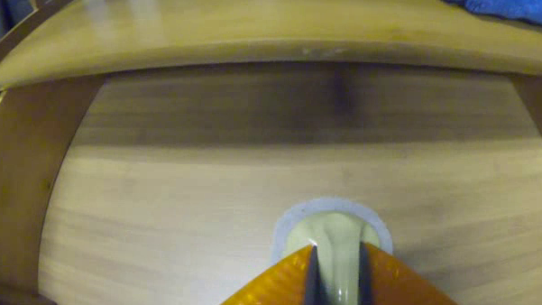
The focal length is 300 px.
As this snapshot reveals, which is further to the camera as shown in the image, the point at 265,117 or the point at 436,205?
the point at 265,117

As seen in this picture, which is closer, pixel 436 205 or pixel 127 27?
pixel 127 27

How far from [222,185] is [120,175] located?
0.331 feet

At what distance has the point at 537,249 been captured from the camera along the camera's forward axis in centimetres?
14.9

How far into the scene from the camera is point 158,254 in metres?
0.197

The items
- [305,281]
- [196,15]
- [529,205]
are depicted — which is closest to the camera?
[305,281]

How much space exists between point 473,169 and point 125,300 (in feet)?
0.998

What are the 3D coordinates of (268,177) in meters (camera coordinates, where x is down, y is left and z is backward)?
(0.022, 0.003, -0.225)

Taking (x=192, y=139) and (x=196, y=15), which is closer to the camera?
(x=196, y=15)

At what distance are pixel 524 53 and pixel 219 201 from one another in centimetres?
23.4

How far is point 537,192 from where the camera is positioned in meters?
0.175

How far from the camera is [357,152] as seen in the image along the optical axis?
0.227m

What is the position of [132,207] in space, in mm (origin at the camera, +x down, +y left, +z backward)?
(51, 117, -223)

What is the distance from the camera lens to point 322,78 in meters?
0.279

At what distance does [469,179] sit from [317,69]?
188 millimetres

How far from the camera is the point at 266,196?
0.216m

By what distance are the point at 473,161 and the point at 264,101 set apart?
0.642ft

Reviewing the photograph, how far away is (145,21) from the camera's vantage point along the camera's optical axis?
0.155 meters

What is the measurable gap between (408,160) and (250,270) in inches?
6.02

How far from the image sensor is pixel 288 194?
8.45 inches

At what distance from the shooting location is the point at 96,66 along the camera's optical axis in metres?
0.140

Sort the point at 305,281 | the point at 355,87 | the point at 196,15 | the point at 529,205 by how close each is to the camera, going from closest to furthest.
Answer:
the point at 305,281 → the point at 196,15 → the point at 529,205 → the point at 355,87

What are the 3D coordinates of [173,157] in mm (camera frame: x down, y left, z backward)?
(5, 85, -247)
